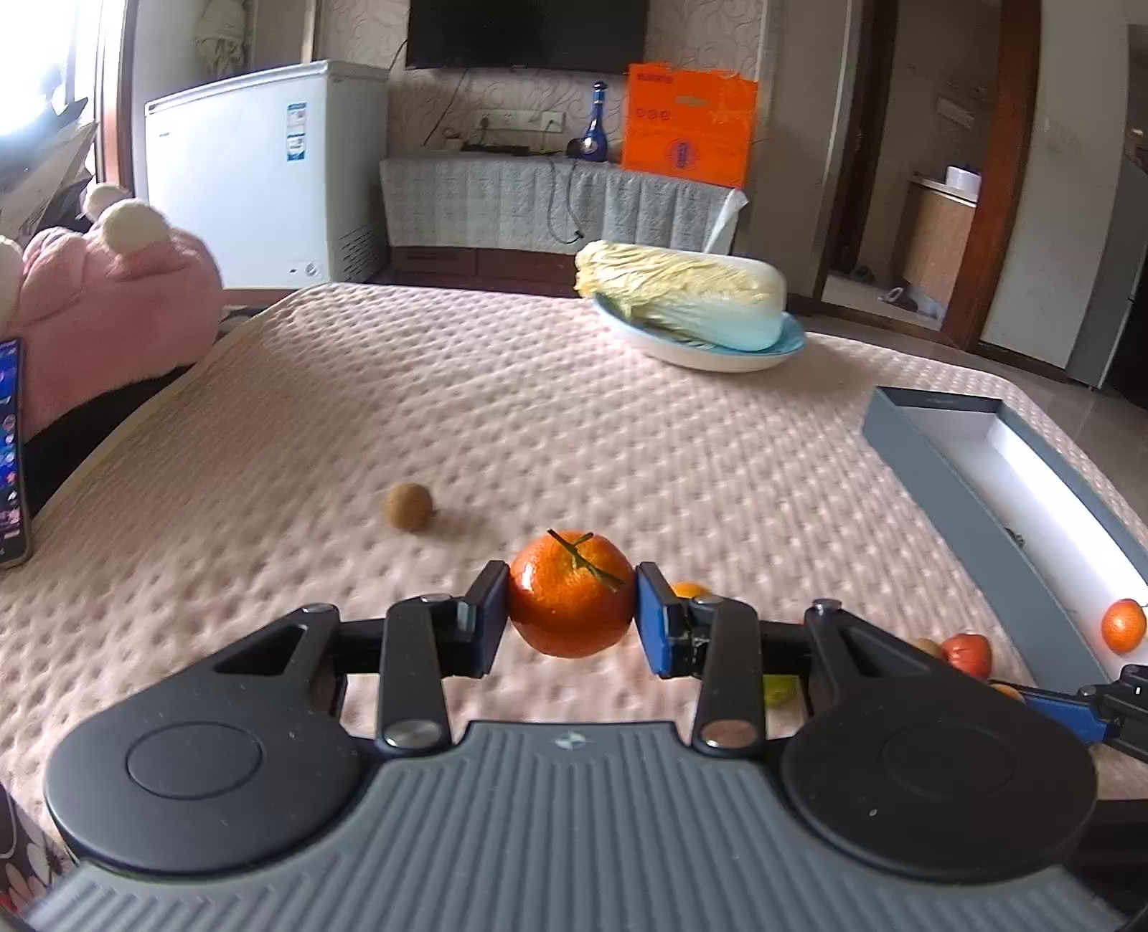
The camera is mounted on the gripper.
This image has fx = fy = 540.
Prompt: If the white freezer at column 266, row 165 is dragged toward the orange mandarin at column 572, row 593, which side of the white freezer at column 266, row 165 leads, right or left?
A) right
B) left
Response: A

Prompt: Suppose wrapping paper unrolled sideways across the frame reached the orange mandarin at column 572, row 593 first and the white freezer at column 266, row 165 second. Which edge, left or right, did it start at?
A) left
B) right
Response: B

